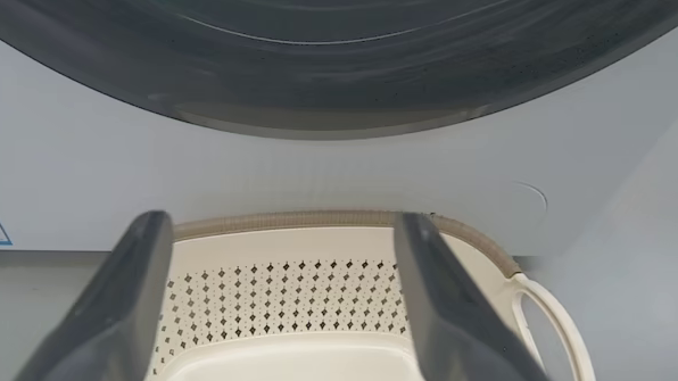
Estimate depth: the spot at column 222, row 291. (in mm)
401 mm
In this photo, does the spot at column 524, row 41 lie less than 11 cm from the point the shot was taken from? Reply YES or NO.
NO
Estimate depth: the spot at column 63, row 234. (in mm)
440 mm
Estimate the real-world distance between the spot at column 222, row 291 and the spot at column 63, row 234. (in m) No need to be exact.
0.15 m
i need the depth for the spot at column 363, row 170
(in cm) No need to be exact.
41 cm
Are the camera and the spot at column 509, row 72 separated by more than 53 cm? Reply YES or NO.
NO
